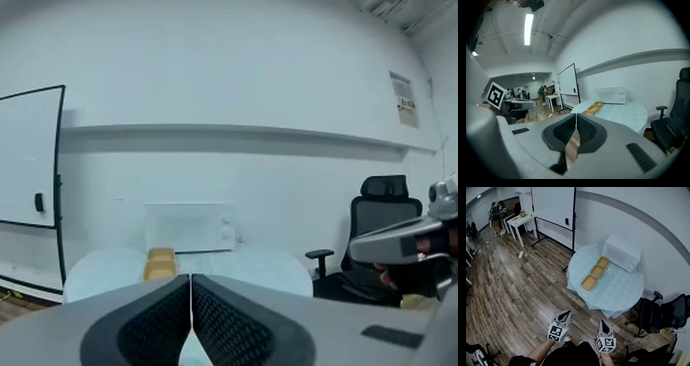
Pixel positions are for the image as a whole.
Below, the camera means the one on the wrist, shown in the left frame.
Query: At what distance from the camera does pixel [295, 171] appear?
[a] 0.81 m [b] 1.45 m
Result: b
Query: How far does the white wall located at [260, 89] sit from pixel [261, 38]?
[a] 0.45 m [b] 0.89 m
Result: a
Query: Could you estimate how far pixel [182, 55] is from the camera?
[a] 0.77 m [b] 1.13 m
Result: b
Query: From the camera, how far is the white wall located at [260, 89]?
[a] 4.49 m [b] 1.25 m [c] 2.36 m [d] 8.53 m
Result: b
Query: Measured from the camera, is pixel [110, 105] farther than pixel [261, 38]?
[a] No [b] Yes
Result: a
